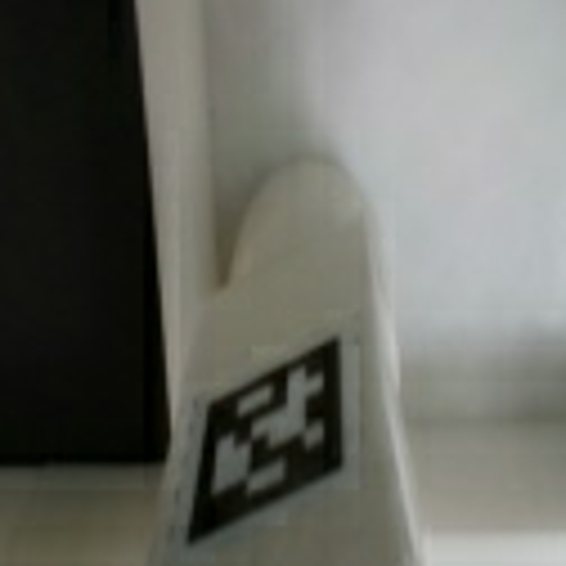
Please report the distance between the lens and the spot at <411, 460>.
a: 7.2 cm
b: 14.8 cm
Answer: b
In terms of distance to the camera, which is greater: the spot at <186, 231> or the spot at <56, 370>?
a: the spot at <56, 370>
b: the spot at <186, 231>
Answer: a
Out of the spot at <339, 460> and the spot at <437, 240>, which is closer in?
a: the spot at <437, 240>
b: the spot at <339, 460>
Answer: b
Work out how far the spot at <172, 509> is from the spot at <154, 352>.
a: 4.2 cm
b: 12.0 cm
c: 7.1 cm
d: 2.5 cm
Answer: c
Estimate the distance from the camera to the spot at <172, 509>.
a: 5.6 cm
b: 9.0 cm
c: 23.1 cm
d: 14.4 cm
Answer: b
